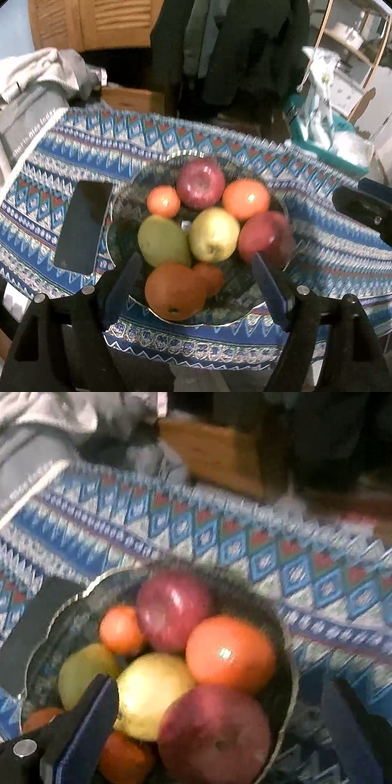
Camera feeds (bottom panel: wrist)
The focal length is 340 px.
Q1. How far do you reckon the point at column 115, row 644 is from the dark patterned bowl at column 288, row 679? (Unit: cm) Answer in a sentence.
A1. Measured point to point, the point at column 115, row 644 and the dark patterned bowl at column 288, row 679 are 16.1 cm apart.

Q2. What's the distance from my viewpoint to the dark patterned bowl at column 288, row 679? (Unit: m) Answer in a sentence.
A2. The range from the camera to the dark patterned bowl at column 288, row 679 is 0.222 m.

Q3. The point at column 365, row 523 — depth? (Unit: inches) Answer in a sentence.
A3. In this image, the depth of the point at column 365, row 523 is roughly 23.8 in.

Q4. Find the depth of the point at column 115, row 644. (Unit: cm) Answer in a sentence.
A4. The point at column 115, row 644 sits 30.5 cm from the camera.

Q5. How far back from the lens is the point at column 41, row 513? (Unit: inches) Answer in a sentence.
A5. The point at column 41, row 513 lies at roughly 18.6 in from the camera.

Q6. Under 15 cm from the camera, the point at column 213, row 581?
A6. no

